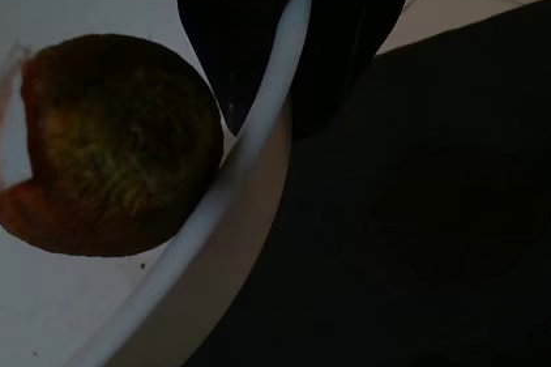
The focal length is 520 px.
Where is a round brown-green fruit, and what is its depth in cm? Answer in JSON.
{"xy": [123, 122], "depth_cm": 7.1}
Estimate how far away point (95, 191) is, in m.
0.070
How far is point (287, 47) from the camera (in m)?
0.072
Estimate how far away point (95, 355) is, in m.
0.062
